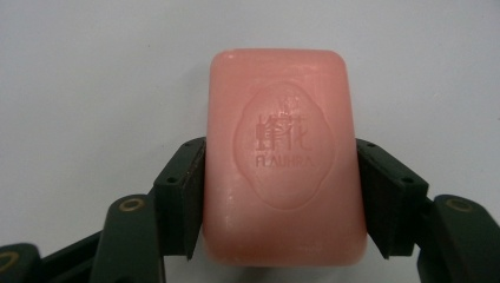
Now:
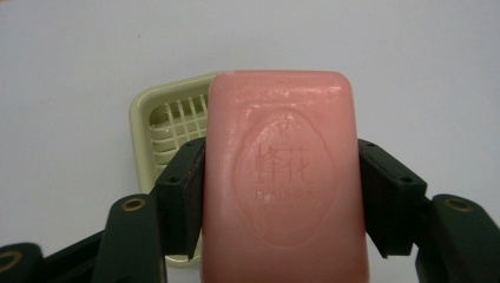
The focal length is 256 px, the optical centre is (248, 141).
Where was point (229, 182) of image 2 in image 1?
moved
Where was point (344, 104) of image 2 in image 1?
moved
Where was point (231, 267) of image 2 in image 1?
moved
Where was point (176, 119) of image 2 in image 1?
out of view
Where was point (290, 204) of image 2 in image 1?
moved
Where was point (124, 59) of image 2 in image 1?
out of view
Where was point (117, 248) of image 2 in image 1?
on the gripper
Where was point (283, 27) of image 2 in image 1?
out of view
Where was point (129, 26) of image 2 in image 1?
out of view
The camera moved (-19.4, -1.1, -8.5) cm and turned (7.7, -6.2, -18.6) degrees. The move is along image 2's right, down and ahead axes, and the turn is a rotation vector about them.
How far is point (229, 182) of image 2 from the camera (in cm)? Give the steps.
Same point in image 1: it moved, so can't triangulate
Depth ≈ 7.8 cm
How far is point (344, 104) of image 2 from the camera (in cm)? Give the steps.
Same point in image 1: it moved, so can't triangulate
Depth ≈ 8.4 cm
